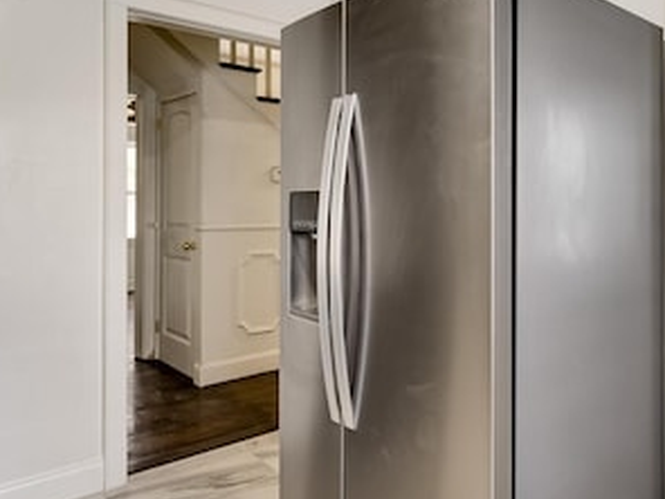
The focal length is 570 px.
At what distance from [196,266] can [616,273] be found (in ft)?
10.7

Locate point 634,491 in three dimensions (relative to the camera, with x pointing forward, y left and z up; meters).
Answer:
(1.53, -0.87, -0.70)

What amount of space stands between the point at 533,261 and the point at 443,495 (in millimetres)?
577

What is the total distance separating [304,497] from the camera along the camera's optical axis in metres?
1.85

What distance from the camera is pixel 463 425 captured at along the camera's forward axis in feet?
4.16

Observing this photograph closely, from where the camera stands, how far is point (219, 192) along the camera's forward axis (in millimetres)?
4238

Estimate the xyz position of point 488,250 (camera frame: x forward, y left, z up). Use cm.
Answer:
(119, -34, 0)

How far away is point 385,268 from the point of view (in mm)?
1443

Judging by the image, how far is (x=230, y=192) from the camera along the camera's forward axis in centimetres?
428

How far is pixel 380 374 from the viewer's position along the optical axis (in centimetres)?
148

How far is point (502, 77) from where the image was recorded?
1.17 meters

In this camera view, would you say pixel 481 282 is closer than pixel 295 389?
Yes

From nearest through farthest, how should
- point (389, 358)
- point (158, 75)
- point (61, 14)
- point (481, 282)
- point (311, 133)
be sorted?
point (481, 282), point (389, 358), point (311, 133), point (61, 14), point (158, 75)

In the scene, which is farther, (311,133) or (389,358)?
(311,133)

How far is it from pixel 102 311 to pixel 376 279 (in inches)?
65.4

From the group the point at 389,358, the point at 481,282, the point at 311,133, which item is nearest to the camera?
the point at 481,282

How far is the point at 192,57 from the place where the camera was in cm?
409

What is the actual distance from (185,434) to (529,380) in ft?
8.14

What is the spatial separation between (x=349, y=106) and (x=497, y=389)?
0.81 metres

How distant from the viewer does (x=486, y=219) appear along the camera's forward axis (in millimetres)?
1187

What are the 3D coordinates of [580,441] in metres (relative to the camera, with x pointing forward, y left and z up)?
(1.37, -0.63, -0.48)

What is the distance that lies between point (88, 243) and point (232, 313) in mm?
1726
